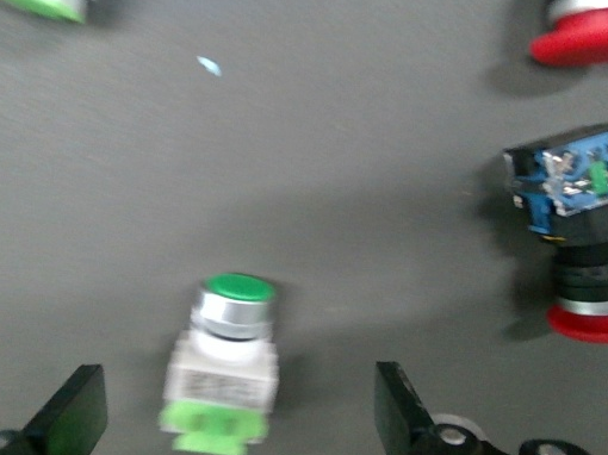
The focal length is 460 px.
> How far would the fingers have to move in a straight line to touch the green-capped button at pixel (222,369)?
1.1 centimetres
